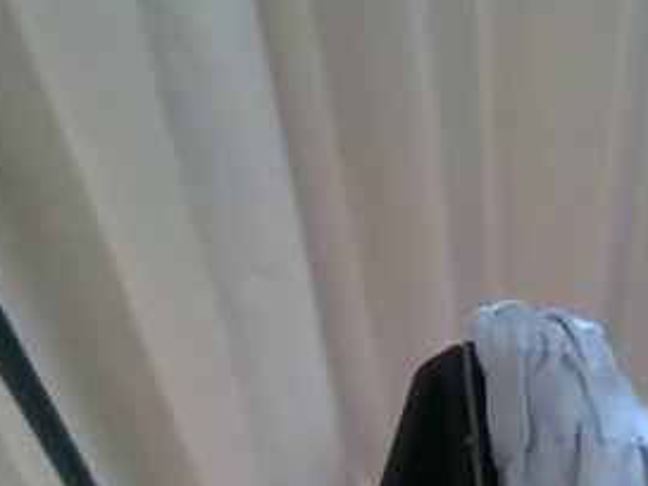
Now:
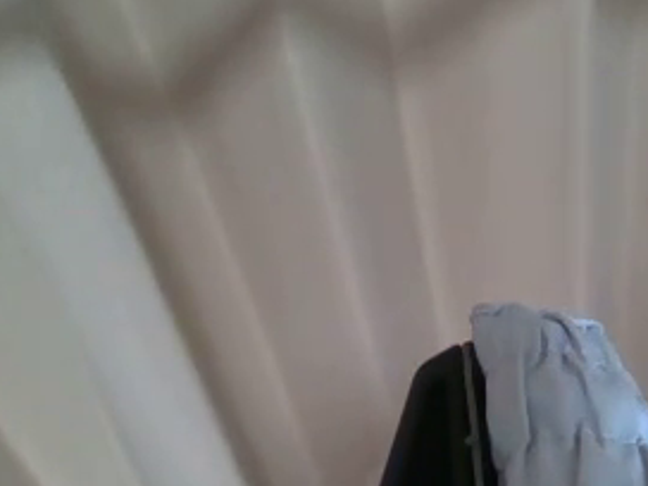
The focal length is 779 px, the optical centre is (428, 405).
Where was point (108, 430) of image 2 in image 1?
[137, 58]
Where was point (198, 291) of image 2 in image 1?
out of view
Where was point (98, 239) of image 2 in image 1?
out of view
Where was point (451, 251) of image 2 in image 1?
out of view
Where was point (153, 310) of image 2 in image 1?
out of view
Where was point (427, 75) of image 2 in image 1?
out of view
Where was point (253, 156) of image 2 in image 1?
out of view
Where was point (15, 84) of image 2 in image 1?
out of view
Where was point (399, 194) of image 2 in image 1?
out of view
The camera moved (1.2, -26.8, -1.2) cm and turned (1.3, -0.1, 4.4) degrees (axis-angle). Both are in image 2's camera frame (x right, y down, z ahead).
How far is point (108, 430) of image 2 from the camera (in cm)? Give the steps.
Same point in image 1: (137, 58)
Lens distortion: small
With the camera's turn undone = (137, 58) rotated by (-1.3, 0.1, -4.4) degrees = (116, 102)
Shift in y = 102 - 430 = -328 px
Pixels from centre = 102 - 405 = -303 px
Depth = (focal length × move down - pixels from centre × move ahead) / shift = (779 × (-26.8) - (-303) × (-1.2)) / (-328) = (-20877.2 - 363.6) / (-328) = -21240.8 / (-328) = 64.8 cm
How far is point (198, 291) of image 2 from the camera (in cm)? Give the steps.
Same point in image 1: out of view, so can't triangulate
Estimated depth ≈ 59.8 cm
